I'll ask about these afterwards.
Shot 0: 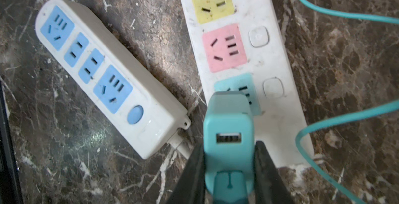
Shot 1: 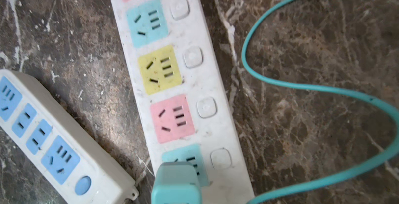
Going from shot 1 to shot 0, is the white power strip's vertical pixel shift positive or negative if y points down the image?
negative
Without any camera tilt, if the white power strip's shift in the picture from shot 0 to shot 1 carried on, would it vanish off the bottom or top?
bottom
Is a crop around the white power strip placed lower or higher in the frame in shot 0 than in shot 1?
higher
